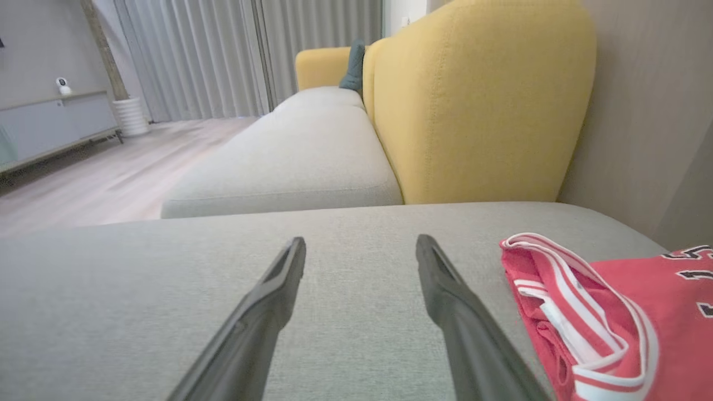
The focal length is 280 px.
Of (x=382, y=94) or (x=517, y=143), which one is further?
(x=382, y=94)

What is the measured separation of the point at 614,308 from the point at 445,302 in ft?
0.657

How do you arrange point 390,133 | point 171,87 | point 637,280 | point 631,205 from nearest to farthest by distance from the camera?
point 637,280, point 631,205, point 390,133, point 171,87

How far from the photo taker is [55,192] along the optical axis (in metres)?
1.609

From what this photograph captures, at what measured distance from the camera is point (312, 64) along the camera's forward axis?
251.3 centimetres

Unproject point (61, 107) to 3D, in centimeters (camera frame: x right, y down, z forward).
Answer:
(-228.9, -89.9, 199.7)

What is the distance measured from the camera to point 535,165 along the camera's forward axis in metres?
0.518

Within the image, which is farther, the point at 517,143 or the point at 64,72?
the point at 64,72

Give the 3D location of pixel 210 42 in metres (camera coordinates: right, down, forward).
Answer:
(-1.722, -2.124, 3.147)

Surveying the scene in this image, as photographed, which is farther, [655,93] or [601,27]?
[601,27]

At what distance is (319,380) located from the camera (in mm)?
196

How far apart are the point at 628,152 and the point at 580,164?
0.289 feet

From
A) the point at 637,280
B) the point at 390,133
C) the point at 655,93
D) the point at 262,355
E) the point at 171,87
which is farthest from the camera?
the point at 171,87

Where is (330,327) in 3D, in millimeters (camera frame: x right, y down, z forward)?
(-23, 88, 231)

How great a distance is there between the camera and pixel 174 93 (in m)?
3.408

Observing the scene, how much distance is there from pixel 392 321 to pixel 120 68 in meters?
4.200

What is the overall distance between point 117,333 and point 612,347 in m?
0.382

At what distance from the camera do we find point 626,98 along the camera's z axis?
423 millimetres

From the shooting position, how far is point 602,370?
15.8 centimetres

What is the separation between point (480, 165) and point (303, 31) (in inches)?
138.39

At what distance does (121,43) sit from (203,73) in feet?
2.925

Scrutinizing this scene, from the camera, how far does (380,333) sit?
226 mm

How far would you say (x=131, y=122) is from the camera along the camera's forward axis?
109.51 inches
